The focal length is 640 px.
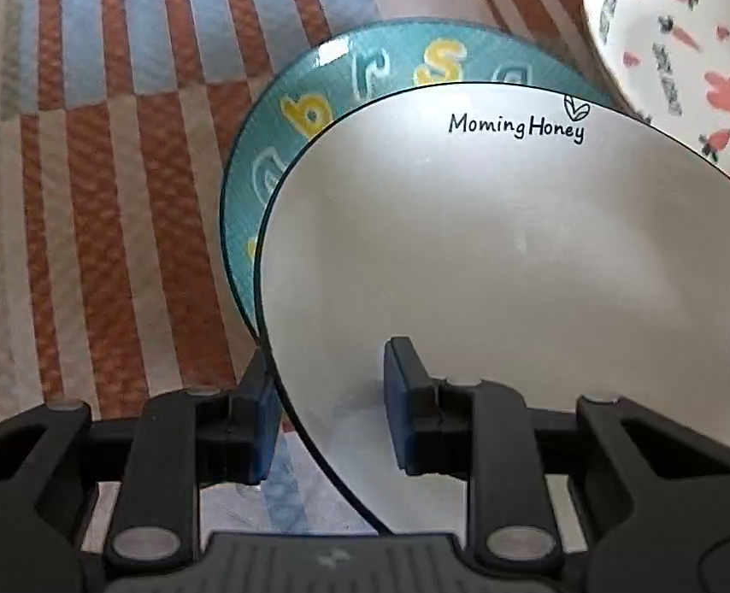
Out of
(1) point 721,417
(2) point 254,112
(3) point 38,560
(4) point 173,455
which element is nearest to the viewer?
(3) point 38,560

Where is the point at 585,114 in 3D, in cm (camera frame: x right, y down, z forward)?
(7.7, -6.1, 20.7)

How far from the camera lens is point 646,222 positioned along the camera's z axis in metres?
0.209

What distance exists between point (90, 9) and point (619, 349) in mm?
307

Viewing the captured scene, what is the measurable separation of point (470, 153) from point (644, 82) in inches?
8.24

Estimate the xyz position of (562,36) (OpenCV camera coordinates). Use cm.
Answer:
(12.1, -15.3, 35.0)

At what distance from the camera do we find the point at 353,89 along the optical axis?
10.96 inches

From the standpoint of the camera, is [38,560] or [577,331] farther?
[577,331]

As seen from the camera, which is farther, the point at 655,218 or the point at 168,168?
the point at 168,168

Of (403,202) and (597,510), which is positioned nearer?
(597,510)

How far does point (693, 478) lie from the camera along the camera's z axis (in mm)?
78

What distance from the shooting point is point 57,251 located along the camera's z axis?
0.827ft

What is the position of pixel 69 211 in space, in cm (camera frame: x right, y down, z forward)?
(-13.0, -3.5, 25.9)

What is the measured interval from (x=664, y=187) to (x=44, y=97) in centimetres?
28.0

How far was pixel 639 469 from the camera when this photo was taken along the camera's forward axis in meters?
0.076

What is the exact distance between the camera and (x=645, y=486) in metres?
0.072

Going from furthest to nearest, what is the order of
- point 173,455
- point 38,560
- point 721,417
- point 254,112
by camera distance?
point 254,112
point 721,417
point 173,455
point 38,560

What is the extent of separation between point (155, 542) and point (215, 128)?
24.9 cm

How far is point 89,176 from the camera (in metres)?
0.266

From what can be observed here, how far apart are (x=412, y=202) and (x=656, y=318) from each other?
9.3 centimetres

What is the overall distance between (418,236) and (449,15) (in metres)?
0.212

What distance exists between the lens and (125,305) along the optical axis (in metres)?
0.249

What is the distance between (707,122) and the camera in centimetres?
33.6
